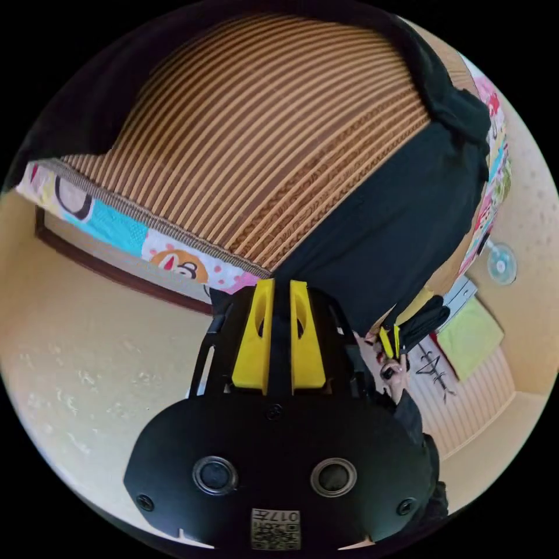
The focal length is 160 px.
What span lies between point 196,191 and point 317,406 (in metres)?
0.169

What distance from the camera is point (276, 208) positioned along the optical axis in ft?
0.531

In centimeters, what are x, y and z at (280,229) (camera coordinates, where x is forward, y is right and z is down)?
(18.1, -0.2, -6.4)

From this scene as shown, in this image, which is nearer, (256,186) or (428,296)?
(256,186)

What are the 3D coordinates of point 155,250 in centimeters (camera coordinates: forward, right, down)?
(14.3, -13.7, -3.7)

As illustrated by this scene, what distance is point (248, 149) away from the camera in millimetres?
109

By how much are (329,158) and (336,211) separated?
0.221ft

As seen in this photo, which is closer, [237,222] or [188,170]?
[188,170]

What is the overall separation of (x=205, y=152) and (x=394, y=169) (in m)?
0.236

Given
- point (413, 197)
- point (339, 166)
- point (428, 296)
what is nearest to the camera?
point (339, 166)

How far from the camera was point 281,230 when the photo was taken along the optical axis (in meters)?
0.184

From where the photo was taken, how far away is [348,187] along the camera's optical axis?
0.554 ft

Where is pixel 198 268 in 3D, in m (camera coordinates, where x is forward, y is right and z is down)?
(0.181, -0.101, -0.020)

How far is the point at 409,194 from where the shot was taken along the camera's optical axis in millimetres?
200

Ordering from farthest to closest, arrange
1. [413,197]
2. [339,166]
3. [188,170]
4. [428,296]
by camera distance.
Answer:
[428,296]
[413,197]
[339,166]
[188,170]

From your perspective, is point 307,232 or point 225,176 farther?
point 307,232

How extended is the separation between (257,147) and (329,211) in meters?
0.114

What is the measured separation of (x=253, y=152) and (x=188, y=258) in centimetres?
12.8

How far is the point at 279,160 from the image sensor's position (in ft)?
0.411

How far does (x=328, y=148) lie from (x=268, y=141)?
0.064 metres

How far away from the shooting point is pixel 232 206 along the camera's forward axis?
5.59 inches

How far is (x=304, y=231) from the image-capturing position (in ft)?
0.639

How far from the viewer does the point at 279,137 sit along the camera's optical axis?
10.9 cm
